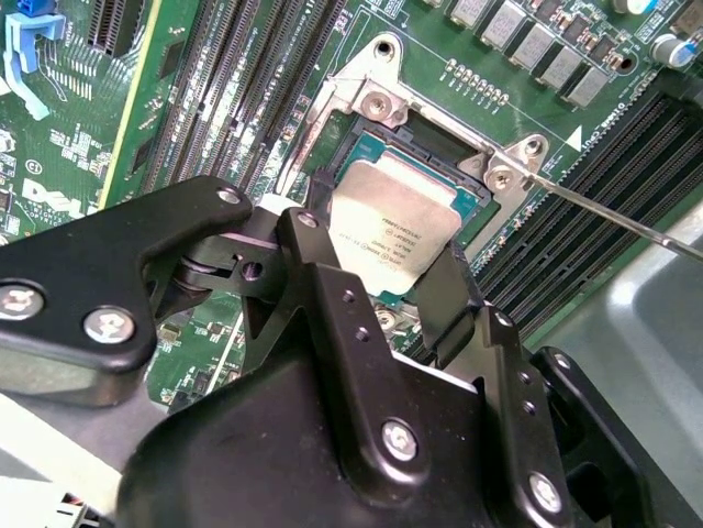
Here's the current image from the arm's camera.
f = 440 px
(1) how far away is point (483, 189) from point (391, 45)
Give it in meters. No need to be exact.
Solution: Looks like 0.05 meters.
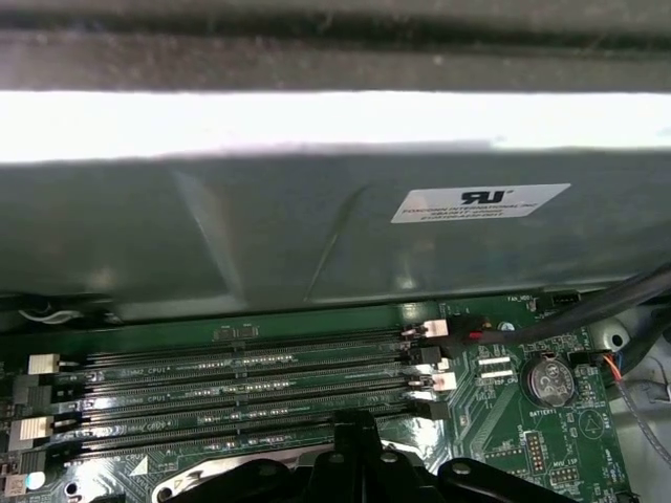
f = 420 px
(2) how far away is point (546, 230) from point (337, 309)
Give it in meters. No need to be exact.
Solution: Looks like 0.10 meters.
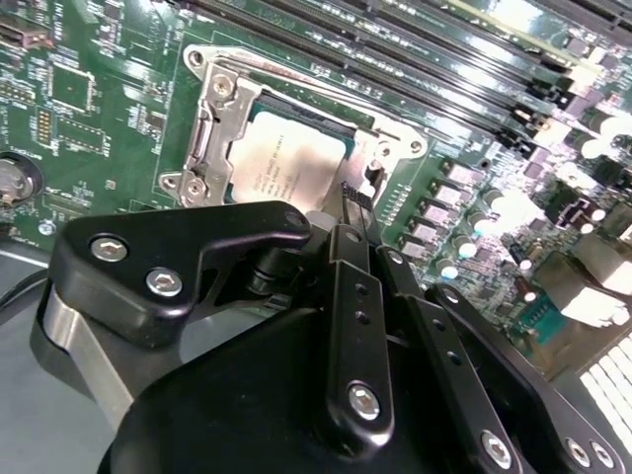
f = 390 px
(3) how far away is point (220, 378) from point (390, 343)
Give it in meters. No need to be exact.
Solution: Looks like 0.04 meters.
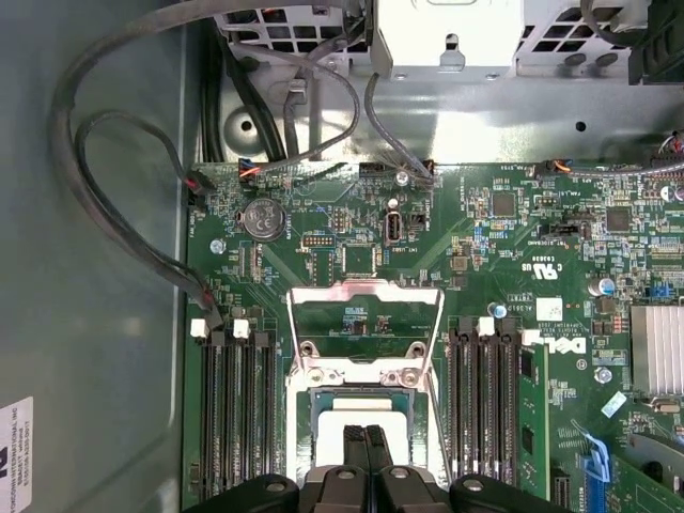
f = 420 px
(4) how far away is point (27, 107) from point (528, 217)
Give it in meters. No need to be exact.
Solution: Looks like 0.21 meters.
